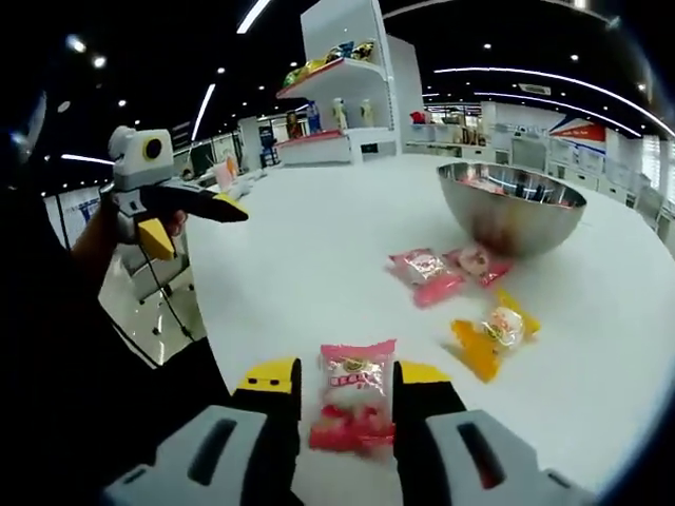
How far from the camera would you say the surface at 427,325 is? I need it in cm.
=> 16.3 cm
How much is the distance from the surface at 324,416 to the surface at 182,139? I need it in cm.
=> 805.8 cm
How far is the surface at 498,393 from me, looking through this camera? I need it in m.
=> 0.098 m
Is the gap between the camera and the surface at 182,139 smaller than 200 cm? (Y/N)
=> N
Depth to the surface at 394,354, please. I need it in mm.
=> 145 mm
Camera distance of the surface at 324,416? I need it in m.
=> 0.100 m
